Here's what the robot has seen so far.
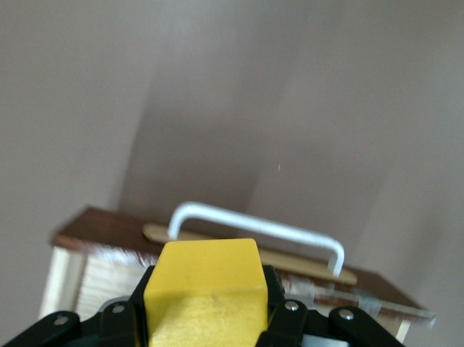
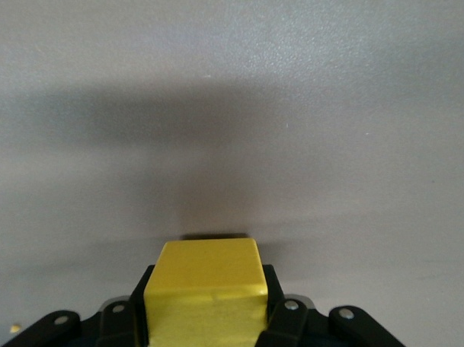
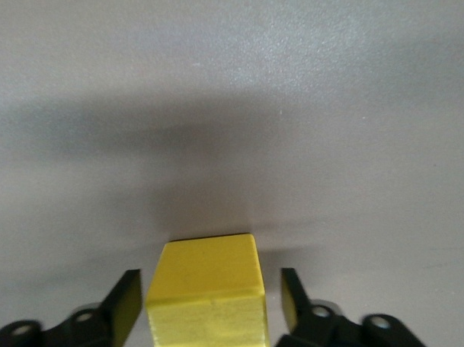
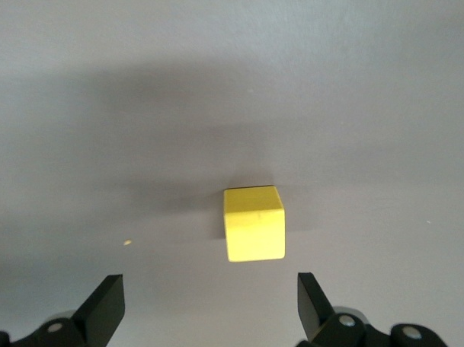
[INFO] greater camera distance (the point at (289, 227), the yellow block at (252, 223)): The point at (289, 227)
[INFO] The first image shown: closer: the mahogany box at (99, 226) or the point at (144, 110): The mahogany box at (99, 226)
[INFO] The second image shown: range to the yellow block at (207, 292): 11.9 cm
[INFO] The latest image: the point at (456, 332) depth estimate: 36.7 cm
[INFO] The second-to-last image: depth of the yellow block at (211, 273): 13.1 cm
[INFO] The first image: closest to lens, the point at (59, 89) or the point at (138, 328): The point at (138, 328)
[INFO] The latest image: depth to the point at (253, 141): 27.2 cm
